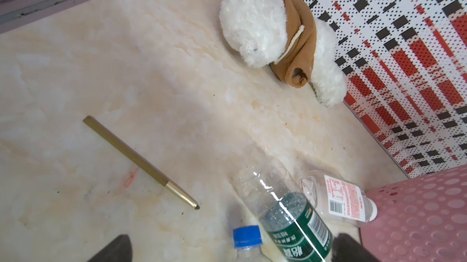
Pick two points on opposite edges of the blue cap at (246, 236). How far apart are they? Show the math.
Actual size: about 2.9 cm
Edge pixels: (233, 239), (260, 234)
Size in pixels = sqrt((260 - 233)^2 + (239 - 234)^2) = 27 px
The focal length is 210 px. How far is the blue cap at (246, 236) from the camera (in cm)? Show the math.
Depth = focal length * actual size / size in pixels = 210 * 2.9 / 27 = 22.6 cm
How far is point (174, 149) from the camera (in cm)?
24.4
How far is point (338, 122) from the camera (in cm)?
47.8
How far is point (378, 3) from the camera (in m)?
0.423
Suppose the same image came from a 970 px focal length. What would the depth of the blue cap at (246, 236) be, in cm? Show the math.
Depth = focal length * actual size / size in pixels = 970 * 2.9 / 27 = 104.2 cm
